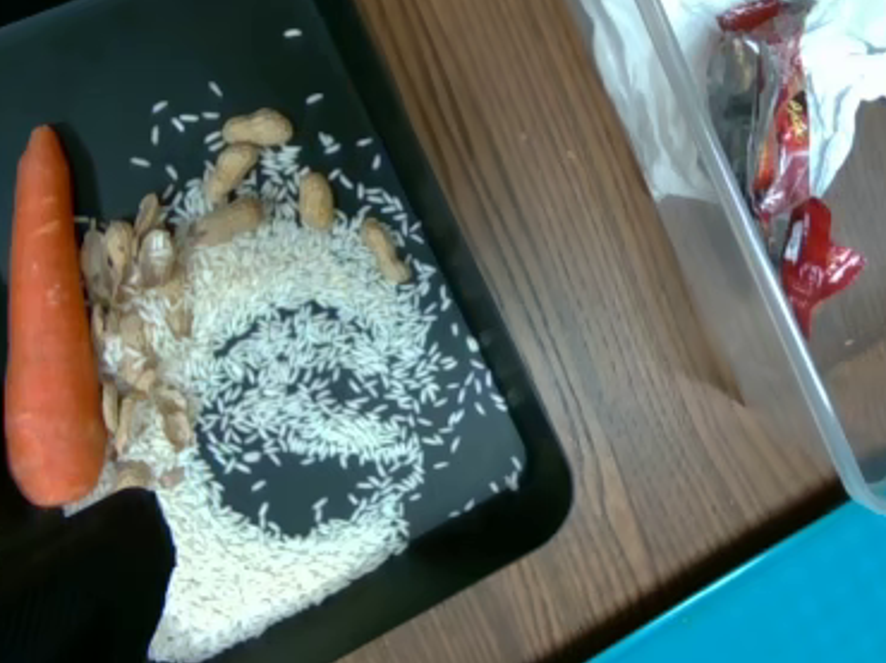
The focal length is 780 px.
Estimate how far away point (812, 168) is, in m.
0.32
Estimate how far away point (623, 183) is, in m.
0.34
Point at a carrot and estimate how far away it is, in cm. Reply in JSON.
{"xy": [56, 436], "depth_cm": 26.8}
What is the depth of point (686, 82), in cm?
24.7
